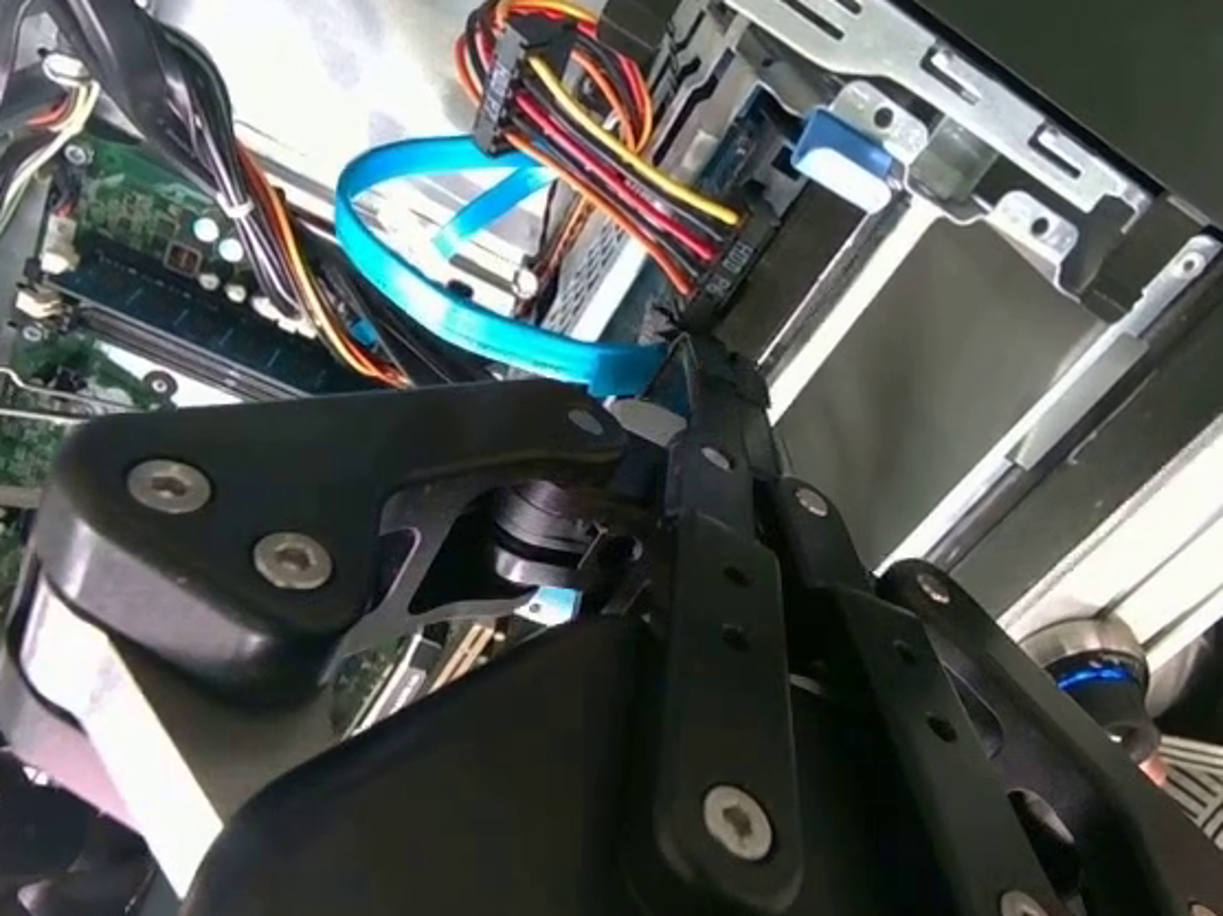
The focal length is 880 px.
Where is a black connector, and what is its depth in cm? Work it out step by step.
Position in the image: (532, 36)
Edges: (475, 144), (551, 21)
Size in pixels = sqrt((551 - 475)^2 + (144 - 21)^2) = 145 px
Physical size: about 2.5 cm
Distance = focal length * physical size / size in pixels = 880 * 2.5 / 145 = 15.2 cm
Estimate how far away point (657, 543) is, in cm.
10.1
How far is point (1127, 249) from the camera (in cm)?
14.5
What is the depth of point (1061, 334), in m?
0.174
